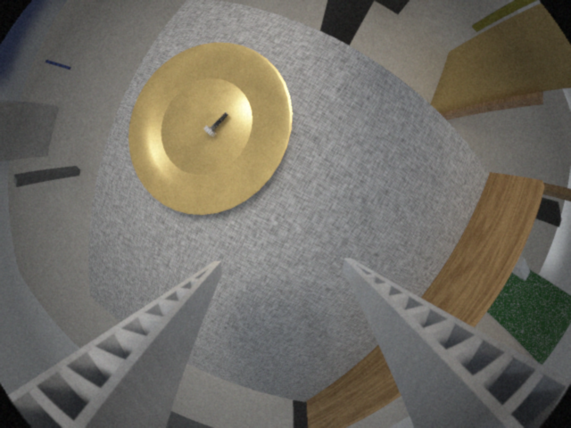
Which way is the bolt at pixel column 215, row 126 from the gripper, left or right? left
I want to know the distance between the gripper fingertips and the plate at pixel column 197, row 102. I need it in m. roughly 0.275 metres
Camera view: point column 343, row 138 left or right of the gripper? right
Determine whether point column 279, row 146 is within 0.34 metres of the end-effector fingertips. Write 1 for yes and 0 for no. 1
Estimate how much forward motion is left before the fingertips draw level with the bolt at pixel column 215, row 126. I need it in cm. roughly 17.5 centimetres
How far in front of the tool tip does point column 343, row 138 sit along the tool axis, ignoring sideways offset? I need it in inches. roughly 7.2 inches
